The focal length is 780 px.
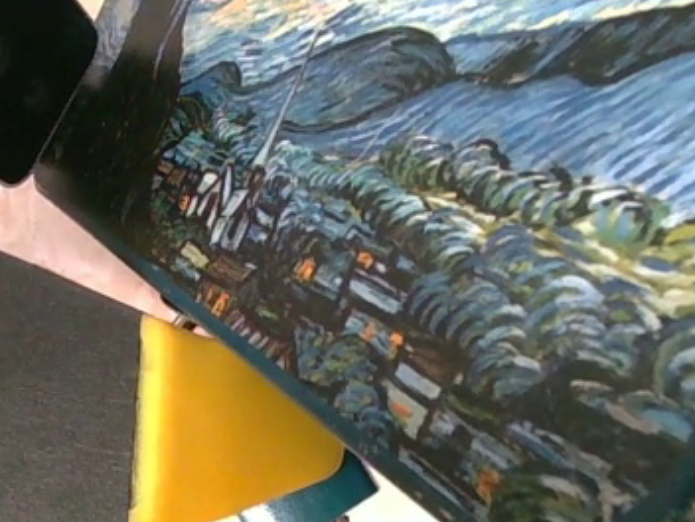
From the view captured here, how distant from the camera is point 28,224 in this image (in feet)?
1.191

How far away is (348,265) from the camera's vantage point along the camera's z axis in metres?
0.095

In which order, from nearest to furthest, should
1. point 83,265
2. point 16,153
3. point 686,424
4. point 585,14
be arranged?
point 686,424 → point 585,14 → point 16,153 → point 83,265

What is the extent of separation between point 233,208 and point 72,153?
0.231ft

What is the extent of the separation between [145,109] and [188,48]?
0.015m

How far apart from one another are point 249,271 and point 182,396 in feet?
0.078

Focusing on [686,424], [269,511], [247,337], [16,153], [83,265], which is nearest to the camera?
[686,424]

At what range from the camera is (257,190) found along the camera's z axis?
0.115 m

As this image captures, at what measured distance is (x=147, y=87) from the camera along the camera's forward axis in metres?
0.153

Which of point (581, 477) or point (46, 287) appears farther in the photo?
point (46, 287)

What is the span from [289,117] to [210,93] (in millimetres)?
26

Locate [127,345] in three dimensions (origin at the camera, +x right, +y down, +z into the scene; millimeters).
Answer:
(-34, 13, 118)

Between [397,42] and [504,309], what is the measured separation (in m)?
0.043

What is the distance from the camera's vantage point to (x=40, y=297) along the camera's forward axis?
0.121 meters

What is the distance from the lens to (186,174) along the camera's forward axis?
131 mm

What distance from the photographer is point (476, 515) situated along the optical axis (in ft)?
0.242

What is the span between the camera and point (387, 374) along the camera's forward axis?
86 millimetres

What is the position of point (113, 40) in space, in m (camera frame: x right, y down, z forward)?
(-0.053, -0.050, 0.173)

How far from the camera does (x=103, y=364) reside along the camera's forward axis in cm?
11.8

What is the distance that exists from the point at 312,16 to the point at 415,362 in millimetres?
61

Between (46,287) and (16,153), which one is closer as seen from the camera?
(46,287)

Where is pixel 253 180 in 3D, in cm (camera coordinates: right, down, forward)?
(-1.4, -1.2, 11.6)

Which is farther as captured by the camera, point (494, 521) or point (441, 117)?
point (441, 117)
